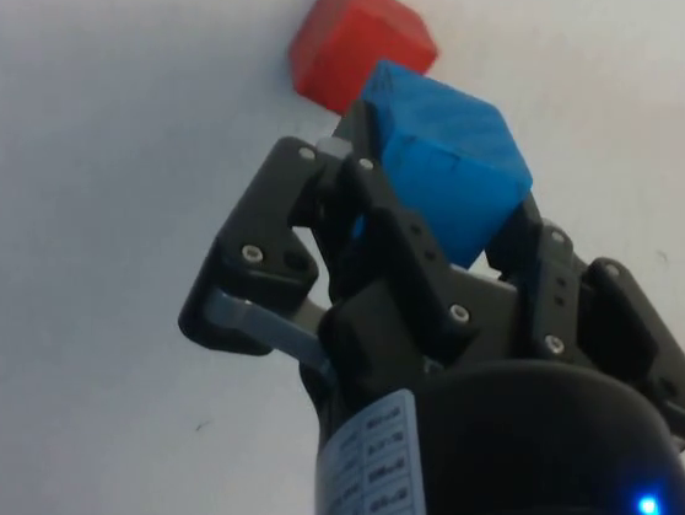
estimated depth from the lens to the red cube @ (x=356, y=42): 0.332 meters.
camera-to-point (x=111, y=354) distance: 0.492 meters.
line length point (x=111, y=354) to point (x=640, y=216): 0.351 meters.
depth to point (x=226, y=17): 0.370 meters.
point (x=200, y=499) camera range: 0.592 meters.
